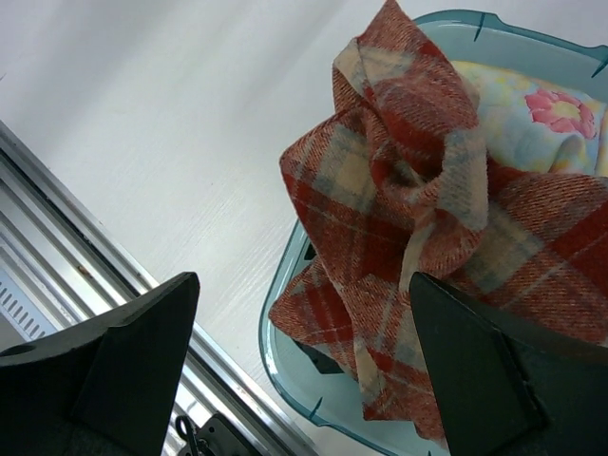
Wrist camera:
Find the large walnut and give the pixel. This image doesn't seem to have a large walnut in it.
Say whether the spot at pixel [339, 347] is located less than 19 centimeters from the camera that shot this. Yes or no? No
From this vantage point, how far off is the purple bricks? I'd need a view that shows the purple bricks, and this one doesn't.
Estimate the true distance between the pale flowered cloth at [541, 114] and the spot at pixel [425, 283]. 18.0 centimeters
